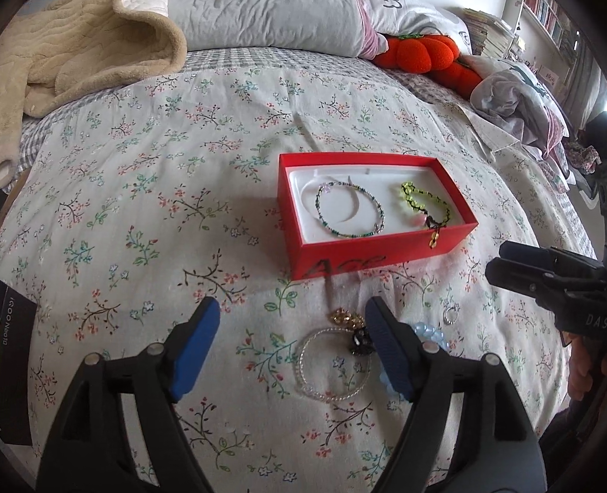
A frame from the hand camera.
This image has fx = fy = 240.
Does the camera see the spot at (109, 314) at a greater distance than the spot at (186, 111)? no
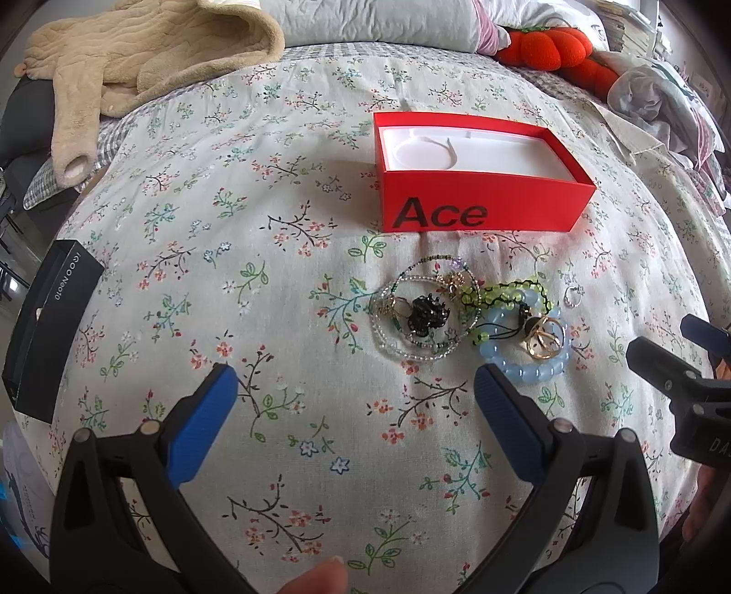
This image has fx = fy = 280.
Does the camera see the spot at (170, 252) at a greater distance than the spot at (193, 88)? no
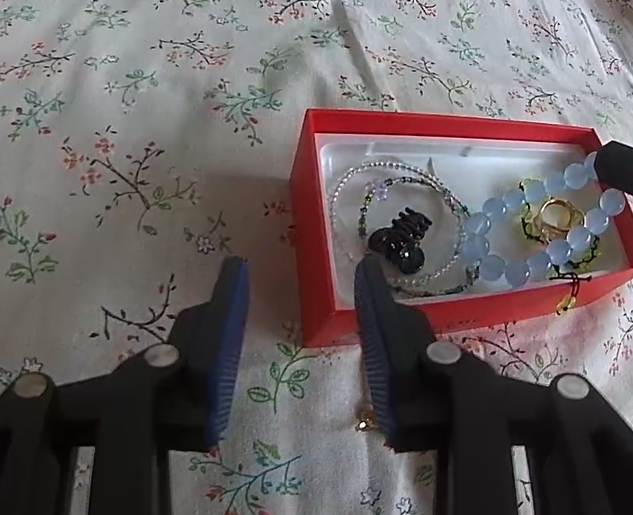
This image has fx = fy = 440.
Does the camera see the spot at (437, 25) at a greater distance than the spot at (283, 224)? yes
